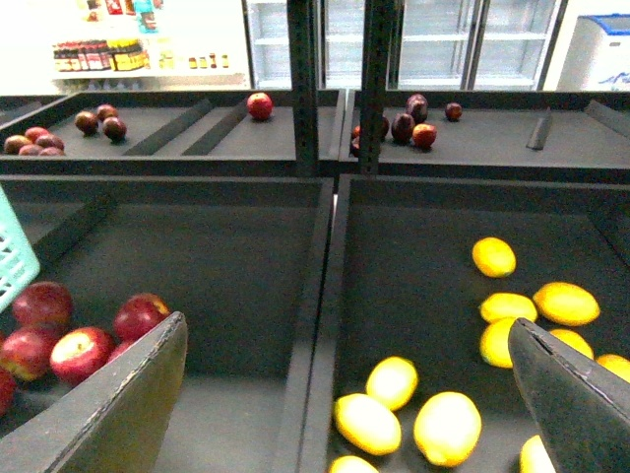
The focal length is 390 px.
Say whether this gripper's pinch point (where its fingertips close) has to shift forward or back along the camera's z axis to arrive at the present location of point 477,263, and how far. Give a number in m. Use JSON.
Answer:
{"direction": "forward", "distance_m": 0.640}

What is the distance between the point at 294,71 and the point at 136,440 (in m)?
0.807

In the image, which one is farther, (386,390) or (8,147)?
(8,147)

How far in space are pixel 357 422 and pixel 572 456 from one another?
39.5cm

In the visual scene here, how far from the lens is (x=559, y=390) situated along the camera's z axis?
3.22 inches

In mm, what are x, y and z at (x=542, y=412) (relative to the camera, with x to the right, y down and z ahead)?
(51, 39, 88)

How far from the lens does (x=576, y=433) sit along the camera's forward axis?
0.078m

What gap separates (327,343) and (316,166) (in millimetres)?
496

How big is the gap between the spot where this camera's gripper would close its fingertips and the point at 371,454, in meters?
0.413

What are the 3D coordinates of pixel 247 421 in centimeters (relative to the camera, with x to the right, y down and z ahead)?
(-8.6, 22.8, 49.6)

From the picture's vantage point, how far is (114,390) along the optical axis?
0.070m

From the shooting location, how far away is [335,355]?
48.4cm

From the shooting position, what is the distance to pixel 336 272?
2.032ft

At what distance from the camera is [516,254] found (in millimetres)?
785

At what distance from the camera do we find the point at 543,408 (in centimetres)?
8.7

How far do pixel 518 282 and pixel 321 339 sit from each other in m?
0.422

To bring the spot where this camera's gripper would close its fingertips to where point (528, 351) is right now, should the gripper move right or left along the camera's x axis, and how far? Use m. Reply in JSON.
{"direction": "right", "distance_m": 0.043}

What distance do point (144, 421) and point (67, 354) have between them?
0.521 metres

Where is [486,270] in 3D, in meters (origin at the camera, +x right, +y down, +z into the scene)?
(0.315, 0.053, 0.718)

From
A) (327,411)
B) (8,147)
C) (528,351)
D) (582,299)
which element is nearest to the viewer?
(528,351)

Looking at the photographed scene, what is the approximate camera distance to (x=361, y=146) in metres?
0.859

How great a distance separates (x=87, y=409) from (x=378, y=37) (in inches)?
31.93

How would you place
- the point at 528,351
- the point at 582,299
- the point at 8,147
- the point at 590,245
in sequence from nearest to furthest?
the point at 528,351
the point at 582,299
the point at 590,245
the point at 8,147

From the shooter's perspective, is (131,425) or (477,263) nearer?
(131,425)

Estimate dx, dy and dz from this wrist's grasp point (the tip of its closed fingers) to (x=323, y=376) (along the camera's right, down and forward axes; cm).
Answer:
(0.1, 13.5, 35.5)

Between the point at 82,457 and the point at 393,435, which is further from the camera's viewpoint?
the point at 393,435

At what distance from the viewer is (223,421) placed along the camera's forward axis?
0.496m
